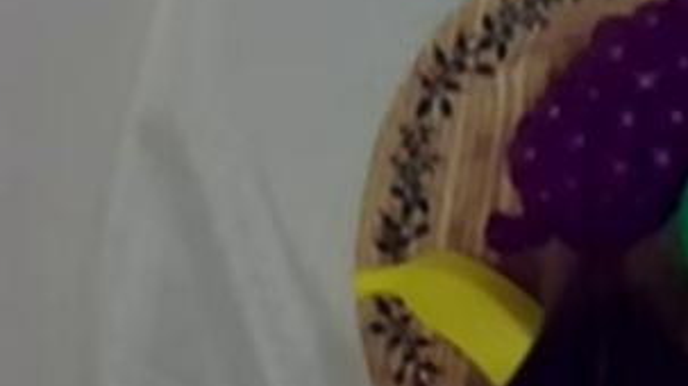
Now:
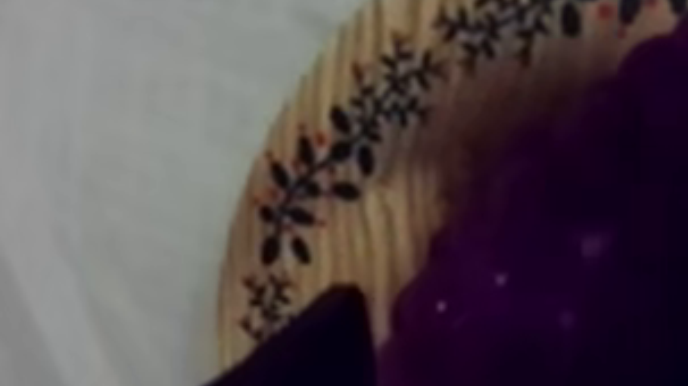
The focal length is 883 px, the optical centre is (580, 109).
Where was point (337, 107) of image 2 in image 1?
[487, 15]
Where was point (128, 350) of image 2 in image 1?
[279, 192]
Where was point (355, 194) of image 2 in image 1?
[491, 72]
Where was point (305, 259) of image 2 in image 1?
[447, 114]
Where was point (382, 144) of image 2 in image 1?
[514, 40]
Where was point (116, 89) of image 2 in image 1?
[311, 1]
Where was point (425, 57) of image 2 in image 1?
out of view
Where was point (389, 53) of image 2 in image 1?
out of view
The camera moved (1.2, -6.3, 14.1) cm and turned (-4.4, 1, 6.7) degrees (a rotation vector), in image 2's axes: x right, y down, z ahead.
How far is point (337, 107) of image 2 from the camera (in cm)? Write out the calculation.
Match in image 1: (487, 15)
Lens distortion: too large to triangulate
Estimated depth ≈ 22.9 cm
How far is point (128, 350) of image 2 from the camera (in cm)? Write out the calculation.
Match in image 1: (279, 192)
Lens distortion: too large to triangulate
Estimated depth ≈ 29.0 cm
